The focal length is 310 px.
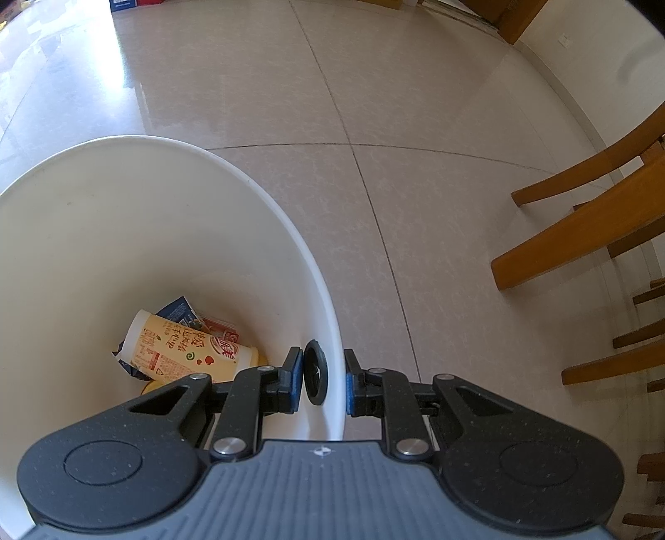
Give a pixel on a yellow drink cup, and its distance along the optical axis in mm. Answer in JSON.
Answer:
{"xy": [187, 353], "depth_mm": 244}

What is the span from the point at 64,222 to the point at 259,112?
0.430m

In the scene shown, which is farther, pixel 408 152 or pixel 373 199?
pixel 408 152

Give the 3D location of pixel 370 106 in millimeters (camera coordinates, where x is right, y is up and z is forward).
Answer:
(95, 356, 551)

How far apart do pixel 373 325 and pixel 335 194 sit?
0.203 m

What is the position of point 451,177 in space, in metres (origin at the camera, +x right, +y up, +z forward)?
(0.250, 0.203, 0.539)

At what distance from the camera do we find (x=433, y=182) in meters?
0.519

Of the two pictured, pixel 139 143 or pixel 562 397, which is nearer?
pixel 139 143

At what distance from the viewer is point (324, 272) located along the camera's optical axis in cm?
41.1

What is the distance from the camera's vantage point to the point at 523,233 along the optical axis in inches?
21.74

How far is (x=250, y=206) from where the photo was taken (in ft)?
0.438

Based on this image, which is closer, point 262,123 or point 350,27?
point 262,123

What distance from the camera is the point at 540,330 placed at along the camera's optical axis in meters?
0.486

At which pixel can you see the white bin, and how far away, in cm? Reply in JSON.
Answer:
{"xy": [125, 198], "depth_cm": 15.4}

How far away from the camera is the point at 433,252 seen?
1.531ft

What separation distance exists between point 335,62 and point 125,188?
25.57 inches

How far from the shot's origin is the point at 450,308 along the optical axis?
1.453 feet

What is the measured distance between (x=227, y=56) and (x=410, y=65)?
48.0cm

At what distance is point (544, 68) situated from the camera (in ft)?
3.748
